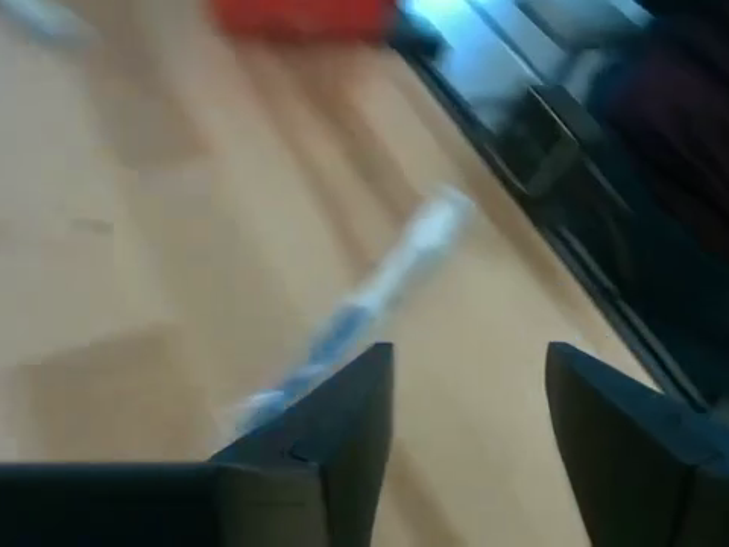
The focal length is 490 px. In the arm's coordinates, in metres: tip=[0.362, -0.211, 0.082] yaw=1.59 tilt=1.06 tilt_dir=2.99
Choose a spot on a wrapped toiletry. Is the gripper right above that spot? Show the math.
Wrapped toiletry: pixel (371, 297)
Going straight down, the gripper lands at: (394, 482)
Error right in the picture ≈ -0.016 m
Error up in the picture ≈ 0.073 m
Picture right, in the arm's axes = (cos(yaw), sin(yaw)) = (cos(1.59), sin(1.59)) = (-0.019, 1.000)
Picture up, in the arm's axes = (-sin(yaw), cos(yaw)) = (-1.000, -0.019)
Move = error right * picture right + error up * picture up = -0.016 * (-0.019, 1.000) + 0.073 * (-1.000, -0.019) = (-0.073, -0.017) m
Target = tip + move = (0.362, -0.211) + (-0.073, -0.017) = (0.289, -0.228) m
Length of the move = sqrt((-0.073)^2 + (-0.017)^2) = 0.075 m
Lined up (within 0.02 m)? 0.075 >= 0.02, so no
